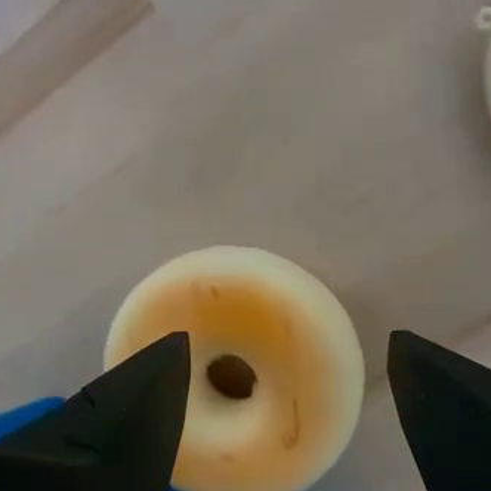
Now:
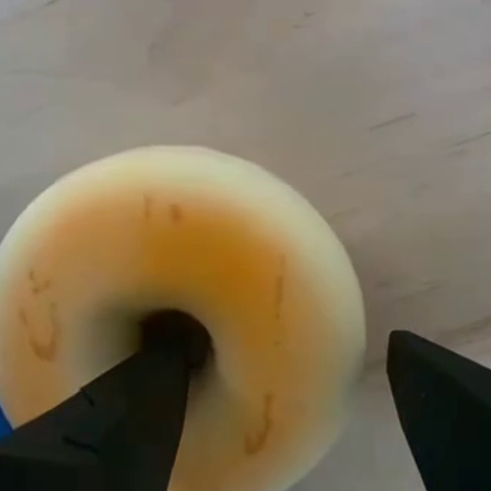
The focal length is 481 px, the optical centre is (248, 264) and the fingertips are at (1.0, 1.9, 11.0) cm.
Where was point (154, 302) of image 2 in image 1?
[212, 351]
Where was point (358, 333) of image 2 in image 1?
[357, 357]
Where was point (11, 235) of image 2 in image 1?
[117, 320]
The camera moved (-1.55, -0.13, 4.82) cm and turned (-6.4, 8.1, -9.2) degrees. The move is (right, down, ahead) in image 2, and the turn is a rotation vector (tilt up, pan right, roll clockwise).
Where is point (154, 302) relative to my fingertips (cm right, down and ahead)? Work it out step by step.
Match in image 1: (212, 351)
Lens distortion: small
With the camera's turn undone = (212, 351) rotated by (6.4, -8.1, 9.2) degrees = (134, 285)
Parallax in x = 134 - 154 = -20 px
Pixels from centre = 134 - 248 = -114 px
Depth = (focal length * move right - pixels from centre * move ahead) / parallax = (481 * (-1.55) - (-114) * 4.82) / (-20) = (-745.55 - (-549.48)) / (-20) = -196.07 / (-20) = 9.8 cm
Right of the camera = (x - centre x) * depth / focal length = (154 - 248) * 9.8 / 481 = -1.9 cm
Down from the camera = (y - centre y) * depth / focal length = (302 - 264) * 9.8 / 481 = 0.8 cm
From the fingertips = (right, down, depth) - fingertips = (-1.9, 0.8, 9.8) - (1.0, 1.9, 11.0) = (-2.9, -1.1, -1.2) cm
Between the fingers? maybe
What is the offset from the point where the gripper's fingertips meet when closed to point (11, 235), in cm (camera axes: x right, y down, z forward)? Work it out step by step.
Match in image 1: (117, 320)
Lens distortion: small
With the camera's turn undone = (117, 320) rotated by (6.4, -8.1, 9.2) degrees = (38, 239)
Parallax in x = 38 - 11 = 27 px
Pixels from centre = 38 - 248 = -210 px
Depth = (focal length * move right - pixels from centre * move ahead) / parallax = (481 * (-1.55) - (-210) * 4.82) / 27 = (-745.55 - (-1012.2)) / 27 = 266.65 / 27 = 9.9 cm
Right of the camera = (x - centre x) * depth / focal length = (11 - 248) * 9.9 / 481 = -4.9 cm
Down from the camera = (y - centre y) * depth / focal length = (235 - 264) * 9.9 / 481 = -0.6 cm
From the fingertips = (right, down, depth) - fingertips = (-4.9, -0.6, 9.9) - (1.0, 1.9, 11.0) = (-5.9, -2.5, -1.1) cm
Between the fingers? no
